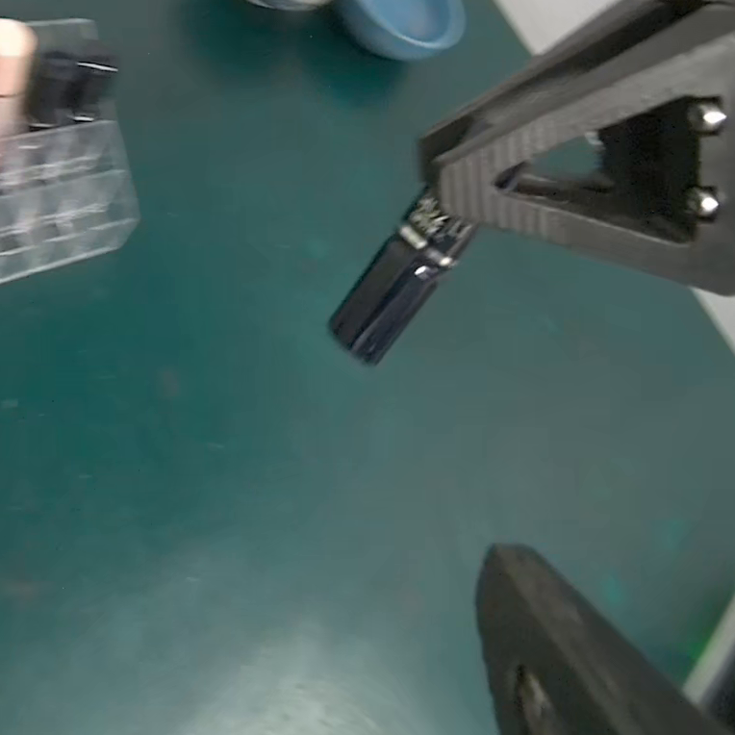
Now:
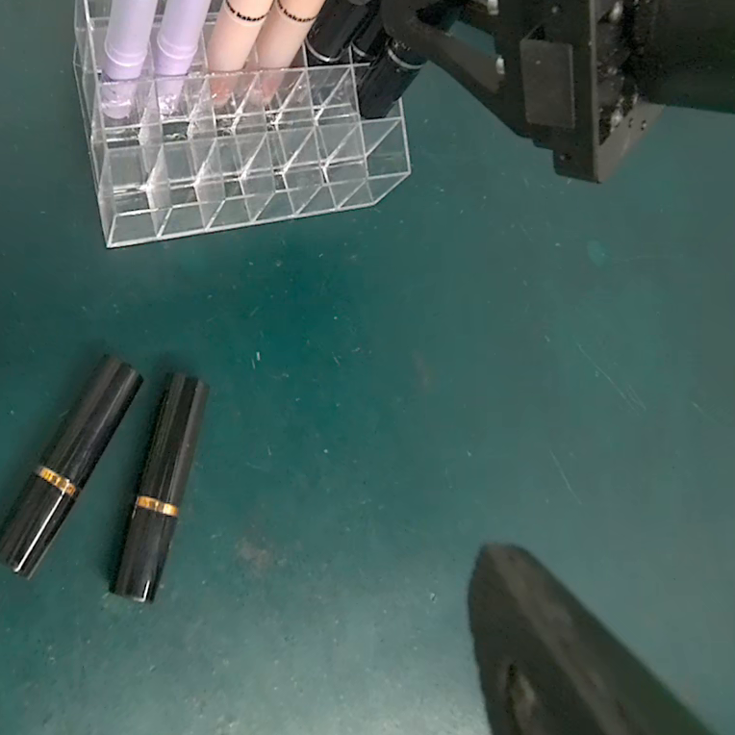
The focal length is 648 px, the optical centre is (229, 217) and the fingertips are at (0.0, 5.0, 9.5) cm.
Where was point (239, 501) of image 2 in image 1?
[0, 544]
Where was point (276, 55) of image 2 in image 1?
out of view
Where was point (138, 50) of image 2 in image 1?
out of view
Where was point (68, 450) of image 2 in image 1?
out of view
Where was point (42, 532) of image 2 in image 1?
out of view
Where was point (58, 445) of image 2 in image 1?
out of view
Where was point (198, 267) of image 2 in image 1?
out of view
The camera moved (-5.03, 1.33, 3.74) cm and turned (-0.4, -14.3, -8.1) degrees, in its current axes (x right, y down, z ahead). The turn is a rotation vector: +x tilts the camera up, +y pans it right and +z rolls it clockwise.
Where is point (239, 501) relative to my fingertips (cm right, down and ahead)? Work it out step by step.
In image 1: (0, 544)
Lens distortion: small
With the camera's turn undone = (0, 544) rotated by (0.4, 14.3, 8.1) degrees = (131, 496)
Shift in x = 131 − 239 = -108 px
Pixels from centre = 131 − 229 = -98 px
Depth = (focal length × move right − pixels from centre × move ahead) ÷ shift = (648 × (-5.03) − (-98) × 3.74) ÷ (-108) = (-3259.44 − (-366.52)) ÷ (-108) = -2892.92 ÷ (-108) = 26.8 cm
Right of the camera ≈ 0.4 cm
Down from the camera ≈ 11.0 cm
Offset = (right, down, depth) − fingertips = (0.4, 11.0, 26.8) − (0.0, 5.0, 9.5) = (0.4, 6.0, 17.3) cm
Between the fingers? no
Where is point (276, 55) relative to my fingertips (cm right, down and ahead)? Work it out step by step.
In image 1: out of view, so can't triangulate
Depth by eye ≈ 26.3 cm
Right of the camera ≈ 1.9 cm
Down from the camera ≈ -6.2 cm
Offset = (right, down, depth) − fingertips = (1.9, -6.2, 26.3) − (0.0, 5.0, 9.5) = (1.9, -11.2, 16.8) cm
Between the fingers? no
